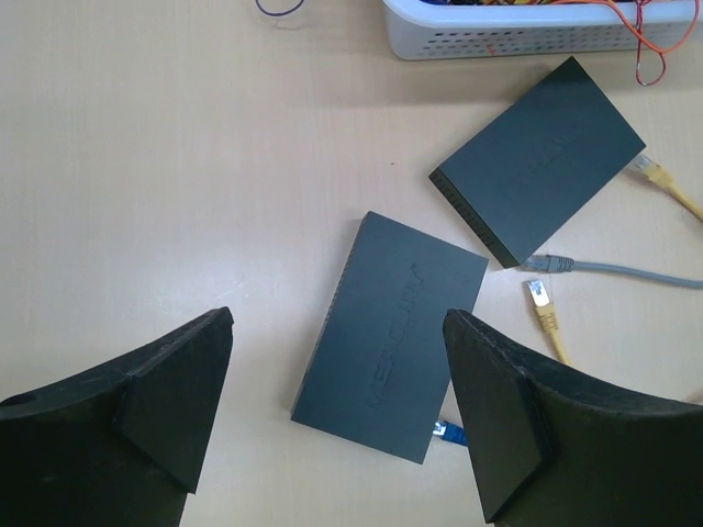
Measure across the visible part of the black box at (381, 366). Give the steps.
Real size ≈ 15.5 cm
Endpoints: (355, 442), (427, 235)
Apparent size = √((427 − 355)² + (442 − 235)²) = 219 px
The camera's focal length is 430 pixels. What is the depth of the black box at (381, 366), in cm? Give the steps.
Distance from the camera = focal length × real size / apparent size = 430 × 15.5 / 219 = 30.4 cm
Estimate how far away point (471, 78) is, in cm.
36.4
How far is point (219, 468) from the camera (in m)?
0.305
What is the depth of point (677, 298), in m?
0.373
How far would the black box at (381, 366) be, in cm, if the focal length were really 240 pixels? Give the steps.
Distance from the camera = focal length × real size / apparent size = 240 × 15.5 / 219 = 17.0 cm
